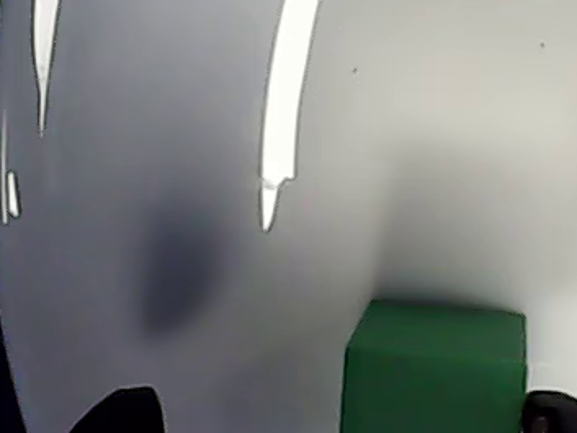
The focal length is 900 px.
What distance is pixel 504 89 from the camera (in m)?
0.106

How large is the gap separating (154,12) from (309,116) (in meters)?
0.024

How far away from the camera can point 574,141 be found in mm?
105

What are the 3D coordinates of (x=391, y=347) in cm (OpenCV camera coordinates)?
(1.1, 1.4, 9.6)

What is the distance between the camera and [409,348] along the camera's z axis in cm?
9.6

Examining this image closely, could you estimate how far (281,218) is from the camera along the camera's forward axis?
0.112 meters

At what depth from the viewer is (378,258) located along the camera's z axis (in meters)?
0.112

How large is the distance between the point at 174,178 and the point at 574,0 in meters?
0.055

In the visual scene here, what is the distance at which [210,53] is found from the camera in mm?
110

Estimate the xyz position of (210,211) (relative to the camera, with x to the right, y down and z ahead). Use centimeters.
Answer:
(-1.0, -0.1, 11.4)

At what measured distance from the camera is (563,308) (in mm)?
109

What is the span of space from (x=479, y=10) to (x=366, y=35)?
14mm

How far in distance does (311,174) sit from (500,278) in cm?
2.7

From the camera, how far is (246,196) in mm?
113

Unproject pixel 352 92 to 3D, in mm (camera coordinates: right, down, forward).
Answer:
(8, -15, 109)

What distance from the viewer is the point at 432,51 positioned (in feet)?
0.348

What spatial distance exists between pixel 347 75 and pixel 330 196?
0.049ft
